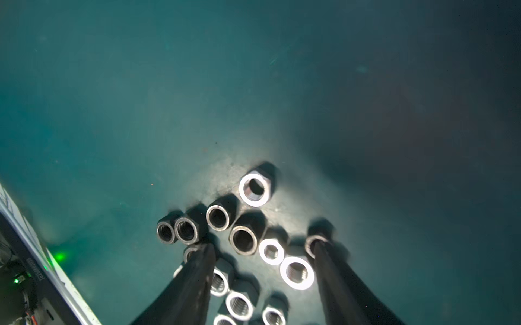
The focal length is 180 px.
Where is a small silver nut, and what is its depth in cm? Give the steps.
Position in the image: (243, 296)
Endpoints: (227, 295), (255, 305)
Apparent span = √((255 - 227)² + (305 - 295)²) = 30 px
Real span ≈ 2.4 cm
Depth = focal length · real span / apparent span = 180 · 2.4 / 30 = 14.4 cm
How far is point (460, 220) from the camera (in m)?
0.109
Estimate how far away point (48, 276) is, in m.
0.233
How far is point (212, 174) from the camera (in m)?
0.152
